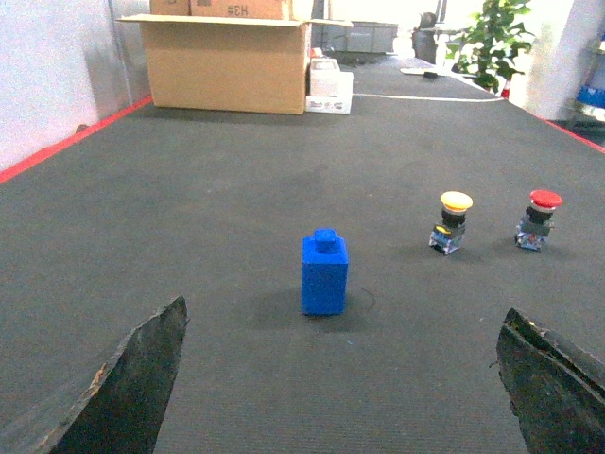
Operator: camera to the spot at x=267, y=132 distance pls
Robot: 0.984 m
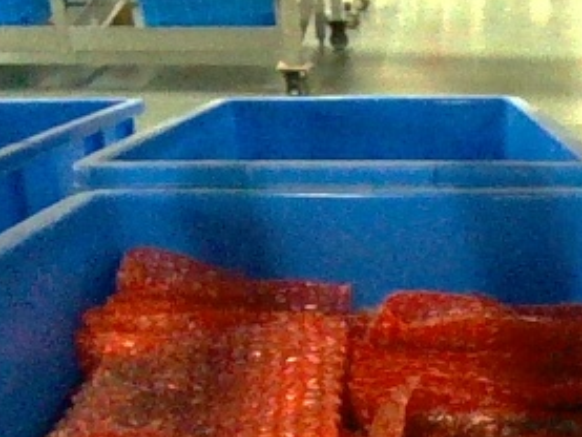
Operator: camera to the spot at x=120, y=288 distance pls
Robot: 0.509 m
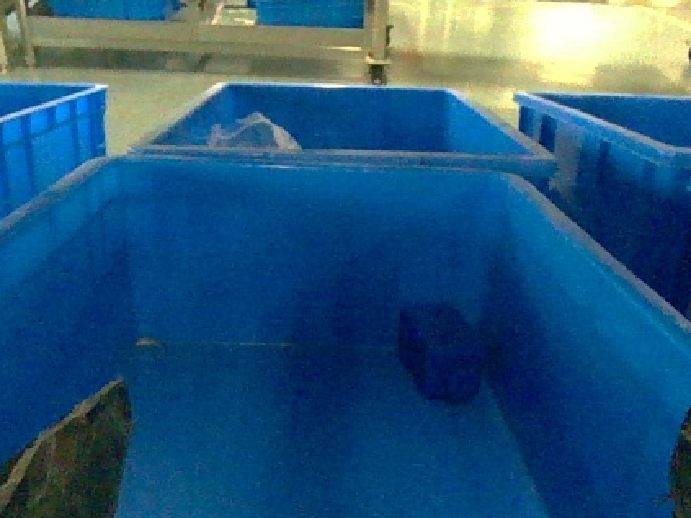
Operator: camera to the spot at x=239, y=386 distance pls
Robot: 0.496 m
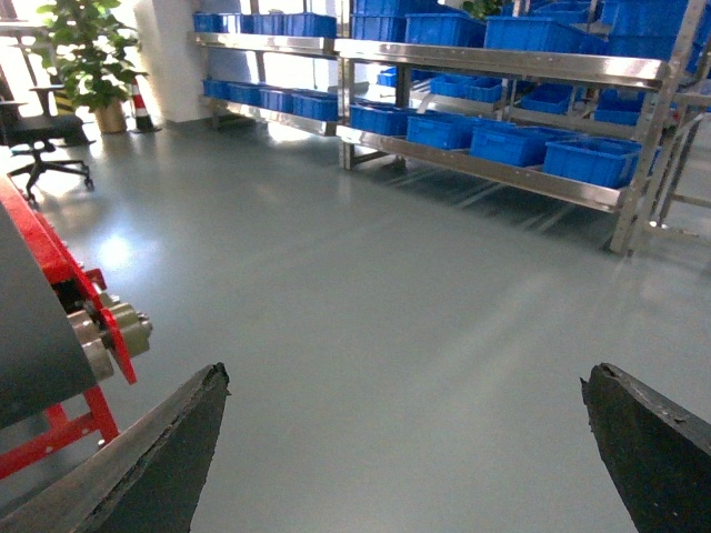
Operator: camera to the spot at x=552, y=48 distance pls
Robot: 2.139 m
